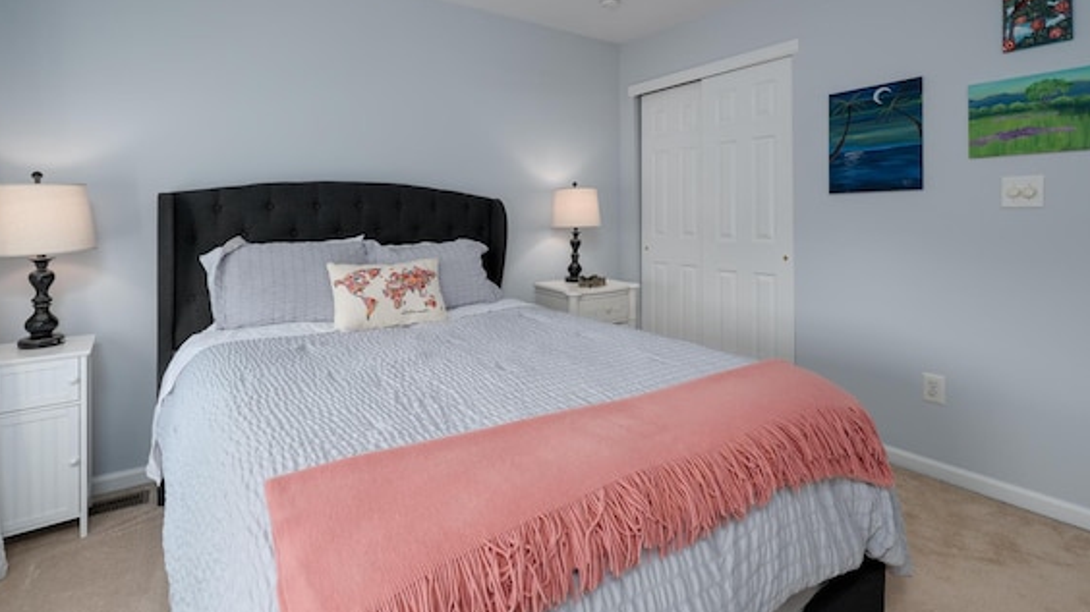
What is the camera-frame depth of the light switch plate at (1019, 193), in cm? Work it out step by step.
Edge pixels: (1000, 191), (1044, 191)
True size parallel to the image plane ≈ 17.3 cm
Size in pixels = 1044 − 1000 = 44 px
Focal length ≈ 600 px
Depth = focal length × true size / size in pixels = 600 × 17.3 / 44 = 235.9 cm
